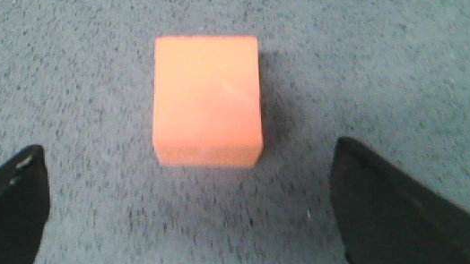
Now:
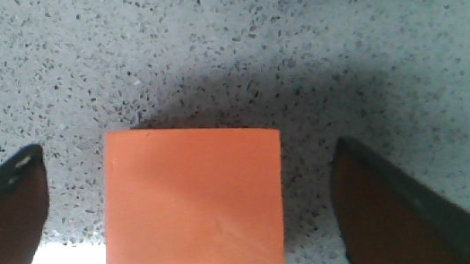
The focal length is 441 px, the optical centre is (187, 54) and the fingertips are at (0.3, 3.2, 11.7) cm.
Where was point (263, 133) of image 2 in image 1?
[247, 39]
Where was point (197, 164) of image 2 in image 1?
[208, 54]
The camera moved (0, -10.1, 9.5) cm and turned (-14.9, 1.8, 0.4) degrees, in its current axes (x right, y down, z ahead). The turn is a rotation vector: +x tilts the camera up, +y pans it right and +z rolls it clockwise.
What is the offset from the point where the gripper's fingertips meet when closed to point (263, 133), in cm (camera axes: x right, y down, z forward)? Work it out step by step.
In image 1: (247, 39)
Lens distortion: small
With the camera's turn undone = (247, 39) rotated by (14.9, -1.8, -0.4) degrees = (235, -80)
Parallax in y = -80 - 133 = -213 px
Pixels from centre = -80 - 54 = -134 px
Depth = (focal length * move down - pixels from centre * move ahead) / parallax = (441 * (-10.1) - (-134) * 9.5) / (-213) = (-4454.1 - (-1273)) / (-213) = -3181.1 / (-213) = 14.9 cm
Right of the camera = (x - centre x) * depth / focal length = (263 - 187) * 14.9 / 441 = 2.6 cm
Down from the camera = (y - centre y) * depth / focal length = (133 - 54) * 14.9 / 441 = 2.7 cm
Offset = (right, down, depth) - fingertips = (2.6, 2.7, 14.9) - (0.3, 3.2, 11.7) = (2.3, -0.5, 3.2) cm
Would closing now pinch that exact spot? no
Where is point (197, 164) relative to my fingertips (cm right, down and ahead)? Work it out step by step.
In image 1: (208, 54)
Lens distortion: small
With the camera's turn undone = (208, 54) rotated by (14.9, -1.8, -0.4) degrees = (194, -63)
Parallax in y = -63 - 164 = -227 px
Pixels from centre = -63 - 54 = -117 px
Depth = (focal length * move down - pixels from centre * move ahead) / parallax = (441 * (-10.1) - (-117) * 9.5) / (-227) = (-4454.1 - (-1111.5)) / (-227) = -3342.6 / (-227) = 14.7 cm
Right of the camera = (x - centre x) * depth / focal length = (197 - 187) * 14.7 / 441 = 0.3 cm
Down from the camera = (y - centre y) * depth / focal length = (164 - 54) * 14.7 / 441 = 3.7 cm
Offset = (right, down, depth) - fingertips = (0.3, 3.7, 14.7) - (0.3, 3.2, 11.7) = (0.0, 0.5, 3.0) cm
Would closing now pinch that exact spot? no
